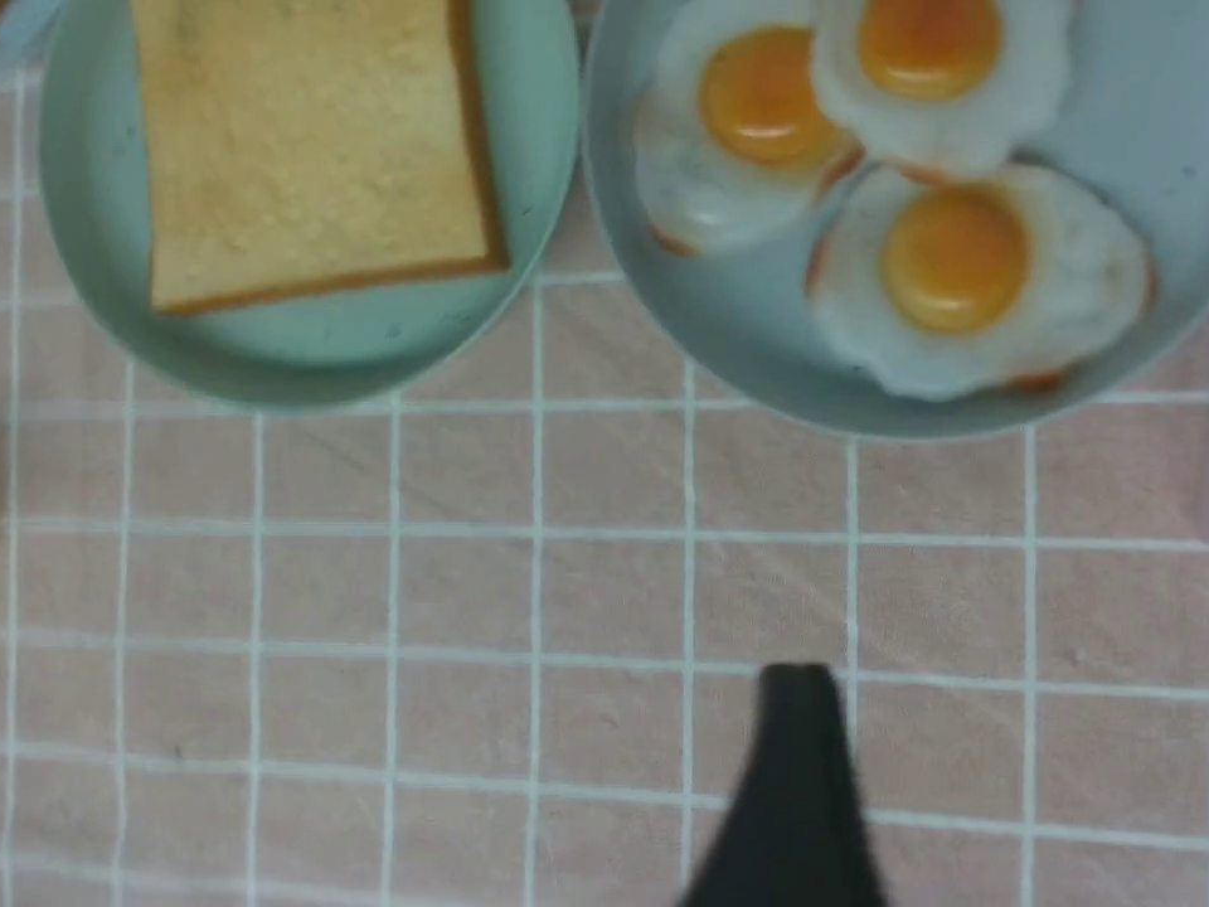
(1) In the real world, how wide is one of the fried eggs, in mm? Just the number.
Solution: 56
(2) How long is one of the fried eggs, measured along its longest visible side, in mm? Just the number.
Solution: 89
